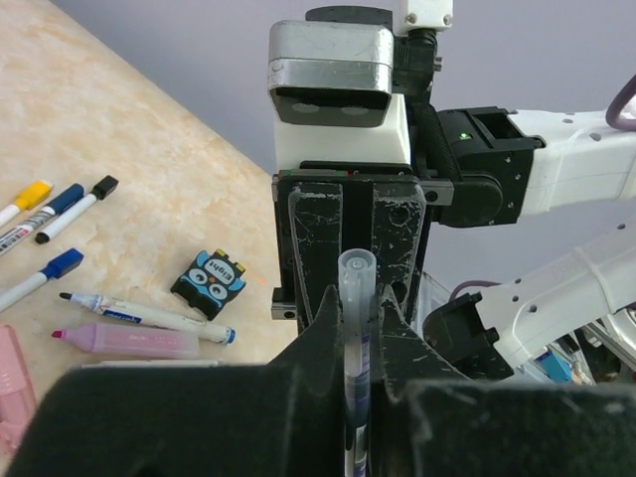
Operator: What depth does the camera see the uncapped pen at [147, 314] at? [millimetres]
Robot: about 361 mm
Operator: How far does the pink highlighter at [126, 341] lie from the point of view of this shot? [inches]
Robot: about 13.2 in
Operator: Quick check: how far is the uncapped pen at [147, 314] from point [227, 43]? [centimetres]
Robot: about 44.3 cm
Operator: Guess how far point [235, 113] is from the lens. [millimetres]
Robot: about 684 mm
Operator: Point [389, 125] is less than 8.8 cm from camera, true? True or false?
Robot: false
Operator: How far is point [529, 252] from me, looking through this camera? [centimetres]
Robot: about 68.6 cm
